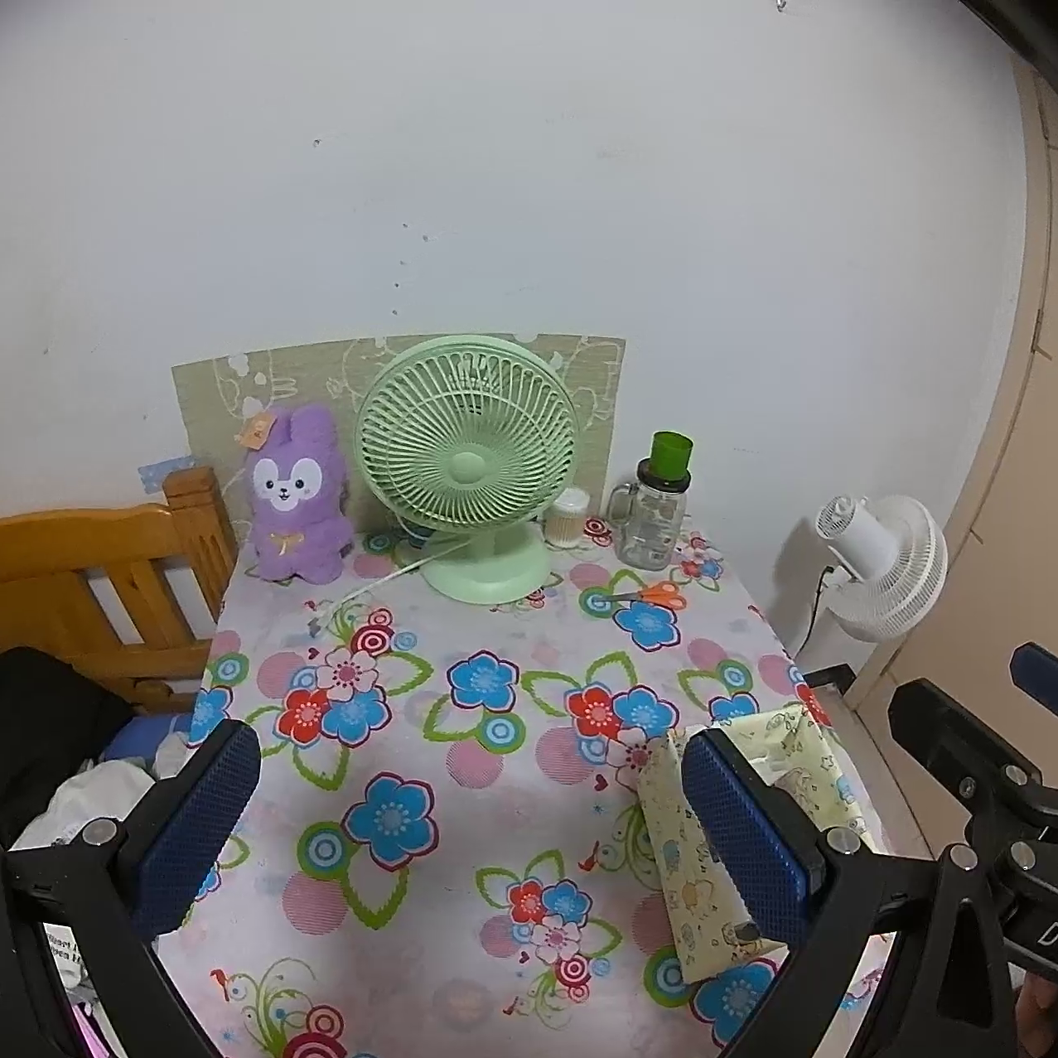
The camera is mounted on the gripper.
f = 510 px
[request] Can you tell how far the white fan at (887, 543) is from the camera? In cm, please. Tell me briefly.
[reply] The depth of the white fan at (887, 543) is 67.7 centimeters.
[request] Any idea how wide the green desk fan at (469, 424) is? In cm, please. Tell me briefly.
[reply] The estimated width of the green desk fan at (469, 424) is 21.5 centimeters.
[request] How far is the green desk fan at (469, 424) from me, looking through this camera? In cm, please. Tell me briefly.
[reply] In this image, the depth of the green desk fan at (469, 424) is roughly 43.2 centimeters.
